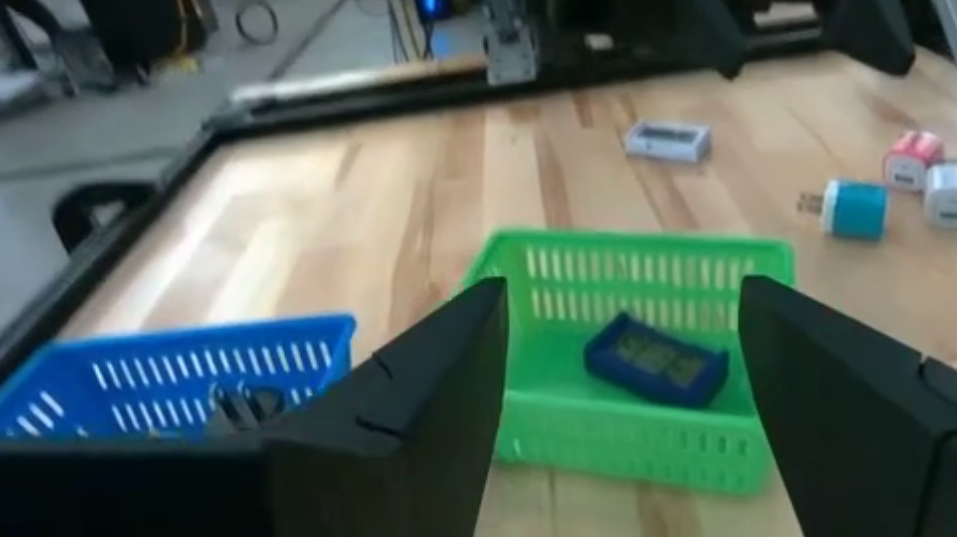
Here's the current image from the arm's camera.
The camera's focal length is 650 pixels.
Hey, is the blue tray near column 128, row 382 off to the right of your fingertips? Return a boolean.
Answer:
False
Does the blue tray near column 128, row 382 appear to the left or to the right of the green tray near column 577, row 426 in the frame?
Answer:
left
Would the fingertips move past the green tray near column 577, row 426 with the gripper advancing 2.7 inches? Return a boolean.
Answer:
False
